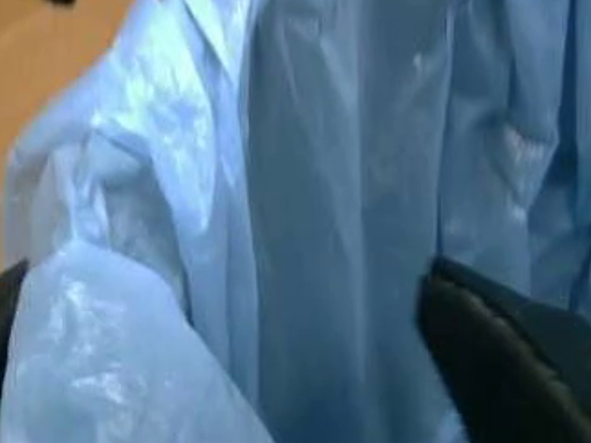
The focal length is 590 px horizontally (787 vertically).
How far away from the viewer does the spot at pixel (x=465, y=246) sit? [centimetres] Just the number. 19.9
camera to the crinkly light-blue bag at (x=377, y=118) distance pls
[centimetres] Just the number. 17.6
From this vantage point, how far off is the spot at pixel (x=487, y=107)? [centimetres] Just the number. 18.7
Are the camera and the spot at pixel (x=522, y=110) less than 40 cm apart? Yes.
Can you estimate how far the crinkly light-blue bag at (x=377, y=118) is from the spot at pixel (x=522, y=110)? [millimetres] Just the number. 45
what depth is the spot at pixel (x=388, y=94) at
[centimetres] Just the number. 17.4
